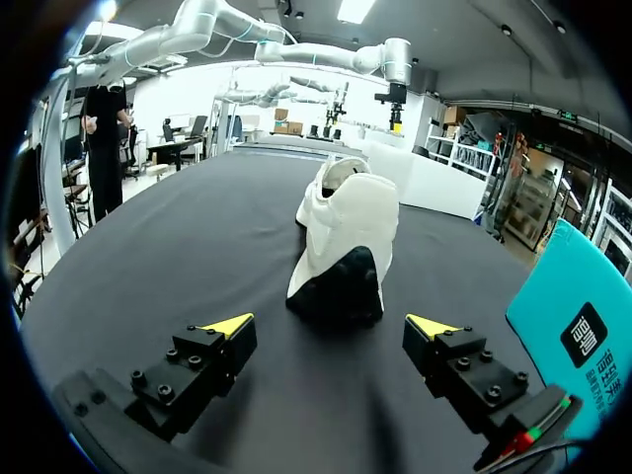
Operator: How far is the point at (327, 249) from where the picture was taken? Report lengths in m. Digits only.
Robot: 0.15
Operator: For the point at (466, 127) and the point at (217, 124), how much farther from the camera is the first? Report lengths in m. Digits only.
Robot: 1.12
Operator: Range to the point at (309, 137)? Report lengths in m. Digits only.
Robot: 3.42
